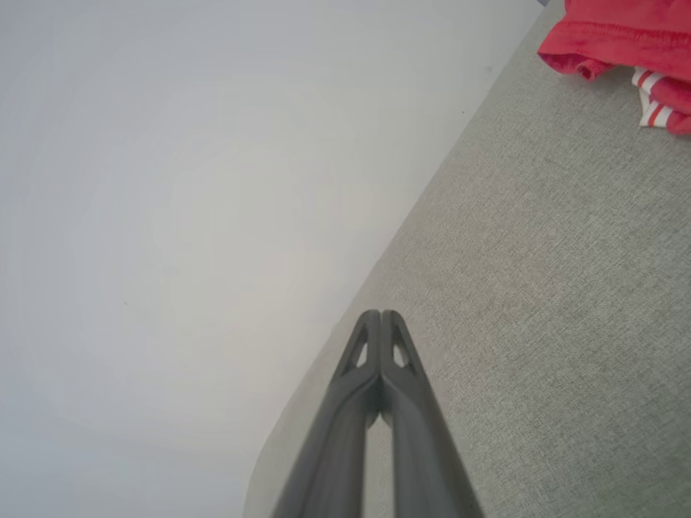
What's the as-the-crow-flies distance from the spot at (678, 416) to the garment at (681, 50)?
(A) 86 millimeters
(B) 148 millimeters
(B) 148 millimeters
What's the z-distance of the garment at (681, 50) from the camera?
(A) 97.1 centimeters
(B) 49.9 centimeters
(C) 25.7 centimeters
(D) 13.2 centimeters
(D) 13.2 centimeters
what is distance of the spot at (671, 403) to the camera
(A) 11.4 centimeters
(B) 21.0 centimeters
(A) 11.4 centimeters
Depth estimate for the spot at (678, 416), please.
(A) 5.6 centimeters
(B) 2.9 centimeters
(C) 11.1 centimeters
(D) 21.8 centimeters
(C) 11.1 centimeters
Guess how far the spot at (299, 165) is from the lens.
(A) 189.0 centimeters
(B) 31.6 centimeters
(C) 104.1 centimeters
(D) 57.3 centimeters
(D) 57.3 centimeters
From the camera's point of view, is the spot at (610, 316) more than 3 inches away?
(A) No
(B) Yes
(B) Yes
